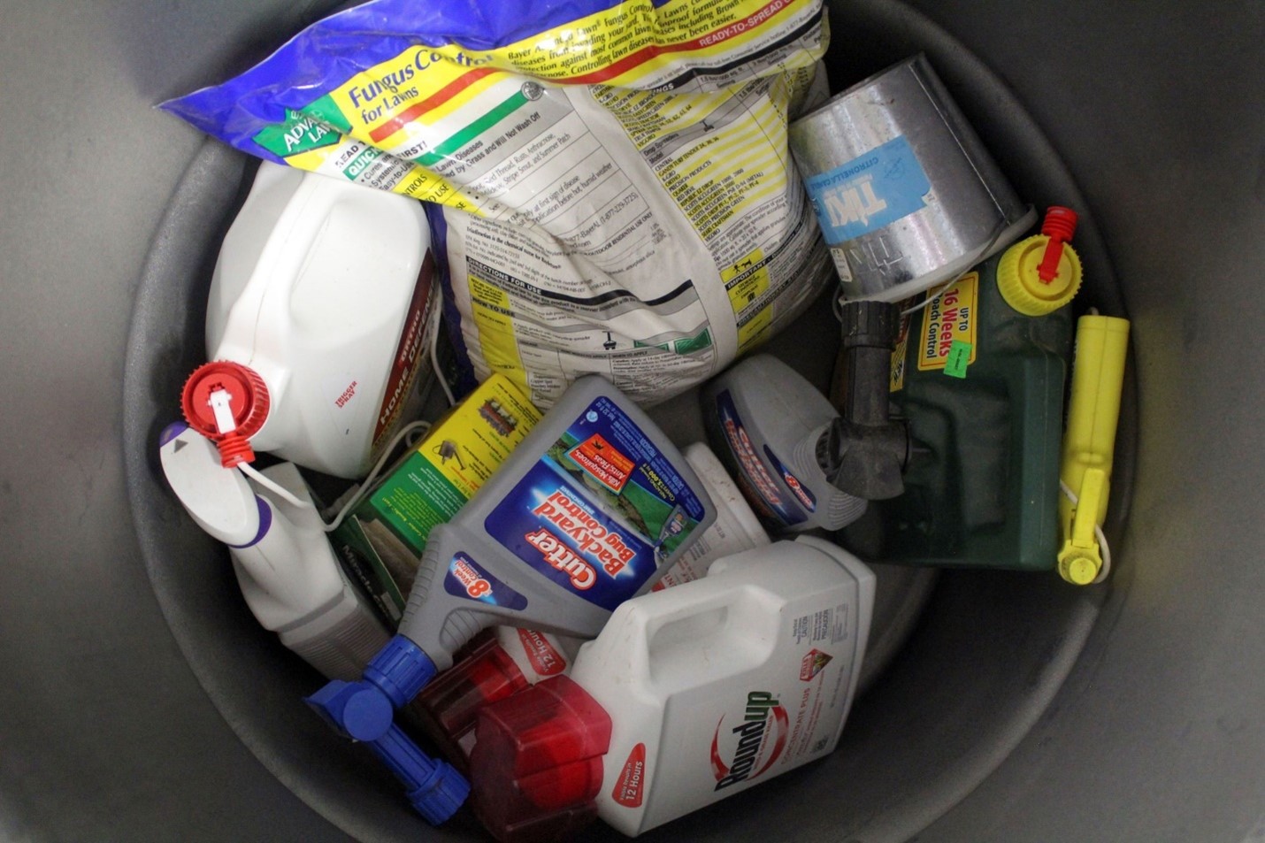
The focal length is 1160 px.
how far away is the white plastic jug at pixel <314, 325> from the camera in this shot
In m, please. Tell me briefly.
0.804 metres or so.
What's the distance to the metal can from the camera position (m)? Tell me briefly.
Depth: 0.842 metres.
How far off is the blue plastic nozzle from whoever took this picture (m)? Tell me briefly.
The camera is 0.780 metres from the blue plastic nozzle.
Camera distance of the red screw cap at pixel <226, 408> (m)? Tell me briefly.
Roughly 0.737 metres.
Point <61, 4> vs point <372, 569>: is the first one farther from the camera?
No
